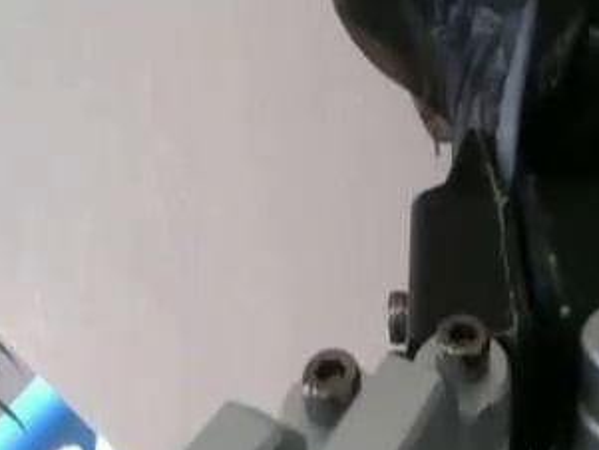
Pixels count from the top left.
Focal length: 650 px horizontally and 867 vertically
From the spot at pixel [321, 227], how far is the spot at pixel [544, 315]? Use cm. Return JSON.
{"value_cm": 20.2}
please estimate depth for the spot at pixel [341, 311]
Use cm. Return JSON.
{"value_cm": 32.0}
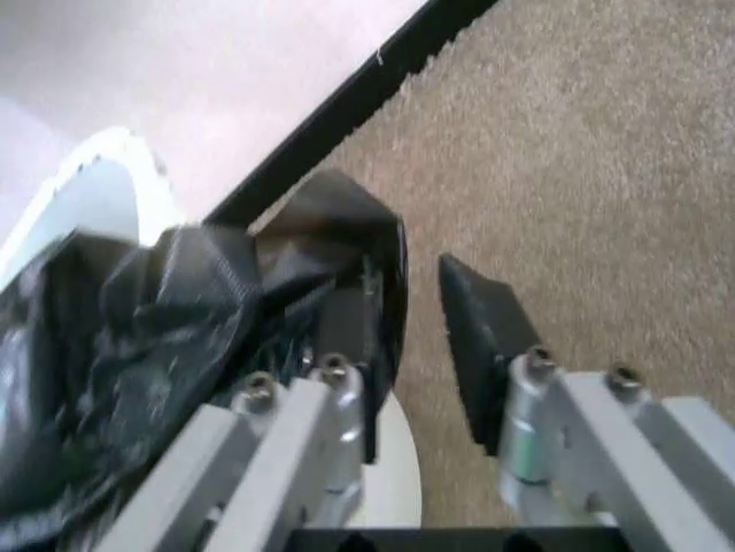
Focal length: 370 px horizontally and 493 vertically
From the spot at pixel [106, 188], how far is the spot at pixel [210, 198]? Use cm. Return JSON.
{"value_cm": 34.5}
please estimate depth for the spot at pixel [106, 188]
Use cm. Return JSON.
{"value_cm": 21.4}
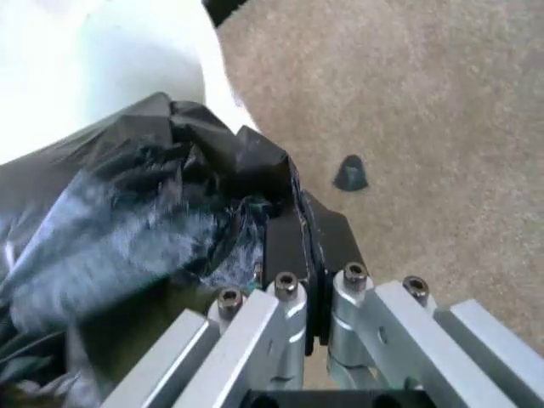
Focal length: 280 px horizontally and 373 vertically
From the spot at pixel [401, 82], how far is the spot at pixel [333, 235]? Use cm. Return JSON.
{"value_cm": 35.8}
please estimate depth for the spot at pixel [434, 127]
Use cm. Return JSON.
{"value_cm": 36.3}
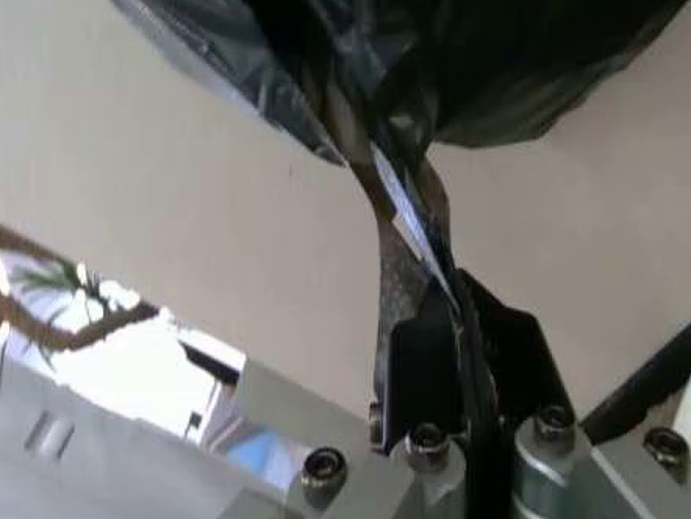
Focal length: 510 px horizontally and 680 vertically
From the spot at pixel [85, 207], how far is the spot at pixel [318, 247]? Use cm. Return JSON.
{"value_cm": 29.7}
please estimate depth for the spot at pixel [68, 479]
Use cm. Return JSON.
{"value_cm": 121.7}
